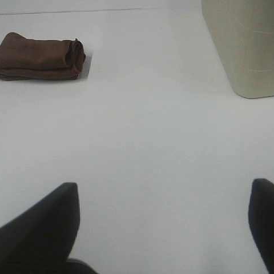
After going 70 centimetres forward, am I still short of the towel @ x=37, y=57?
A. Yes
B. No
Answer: B
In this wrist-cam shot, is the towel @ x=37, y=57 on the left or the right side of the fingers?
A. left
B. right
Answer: A
